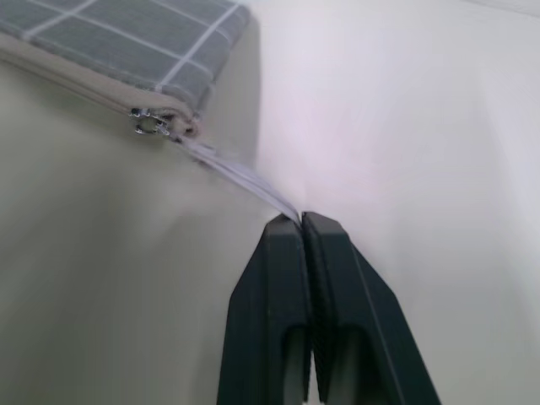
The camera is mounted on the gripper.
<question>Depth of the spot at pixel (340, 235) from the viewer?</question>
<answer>The depth is 0.075 m.</answer>
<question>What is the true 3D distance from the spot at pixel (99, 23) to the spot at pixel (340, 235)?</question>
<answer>Roughly 0.118 m in a straight line.</answer>
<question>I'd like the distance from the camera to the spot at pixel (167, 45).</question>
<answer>0.127 m or so.</answer>
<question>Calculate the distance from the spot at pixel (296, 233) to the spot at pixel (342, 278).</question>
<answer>Straight line: 0.016 m.</answer>
